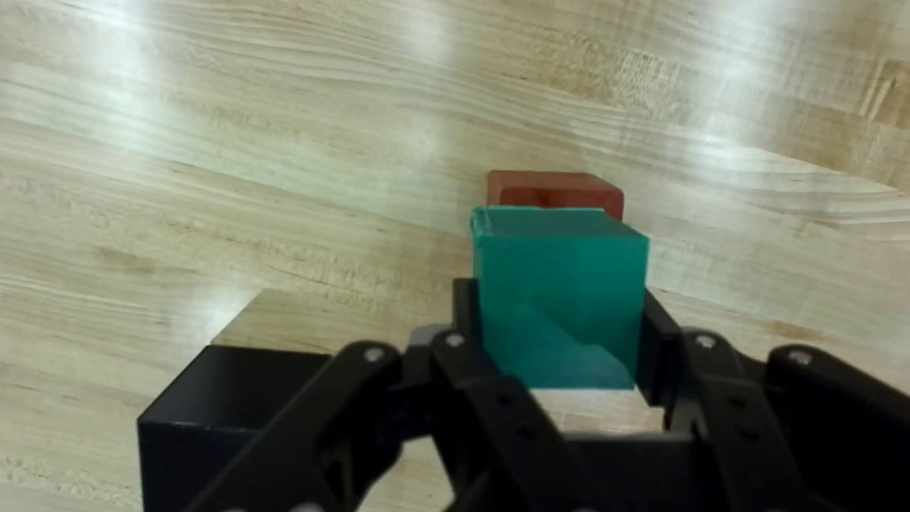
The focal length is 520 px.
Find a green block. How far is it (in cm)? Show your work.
Pixel: (560, 258)
Opposite edges: (479, 295), (643, 300)
Size in the image = sqrt((643 - 479)^2 + (300 - 295)^2) = 164 px
Real size ≈ 4.5 cm
Depth = focal length * real size / size in the image = 520 * 4.5 / 164 = 14.3 cm
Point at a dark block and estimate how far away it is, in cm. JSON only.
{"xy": [235, 386], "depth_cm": 24.1}
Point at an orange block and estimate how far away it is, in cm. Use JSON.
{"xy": [516, 187], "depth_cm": 20.9}
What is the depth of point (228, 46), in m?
0.236
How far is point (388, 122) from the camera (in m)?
0.245
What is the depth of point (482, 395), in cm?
9.6
